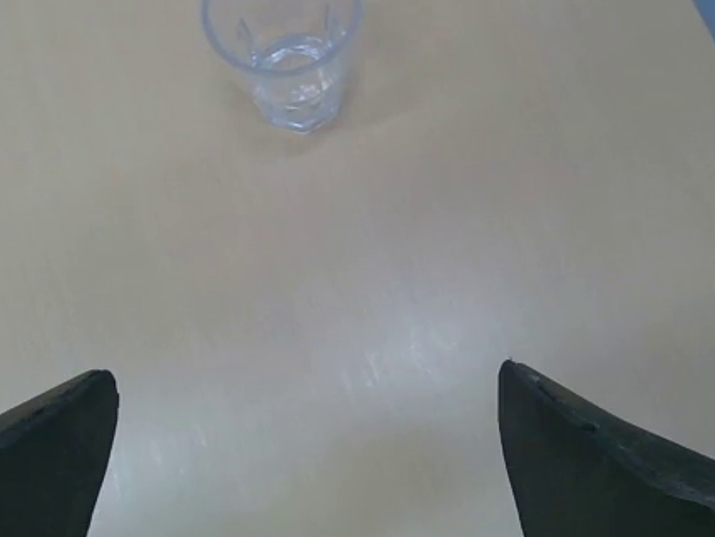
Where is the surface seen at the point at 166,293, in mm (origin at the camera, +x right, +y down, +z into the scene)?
(-90, 12, 308)

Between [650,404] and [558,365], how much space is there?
43 millimetres

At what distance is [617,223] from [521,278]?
0.053 metres

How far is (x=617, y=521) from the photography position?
8.8 centimetres

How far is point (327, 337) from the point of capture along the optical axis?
0.992ft

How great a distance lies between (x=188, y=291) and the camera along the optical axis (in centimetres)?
30.8

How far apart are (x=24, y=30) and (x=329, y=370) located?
239 mm

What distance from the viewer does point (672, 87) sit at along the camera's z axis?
1.089ft

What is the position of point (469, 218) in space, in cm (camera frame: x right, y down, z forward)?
(5.2, -2.3, 31.6)

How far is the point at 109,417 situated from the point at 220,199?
0.190m

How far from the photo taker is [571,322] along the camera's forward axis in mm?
303

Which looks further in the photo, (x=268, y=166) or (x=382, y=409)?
(x=268, y=166)

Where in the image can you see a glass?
(283, 27)

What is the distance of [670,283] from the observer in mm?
308

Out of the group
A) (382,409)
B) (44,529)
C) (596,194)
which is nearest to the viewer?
(44,529)

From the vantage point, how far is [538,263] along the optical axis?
0.310 meters

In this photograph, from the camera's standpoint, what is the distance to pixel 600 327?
0.303m

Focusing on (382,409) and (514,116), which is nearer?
(382,409)
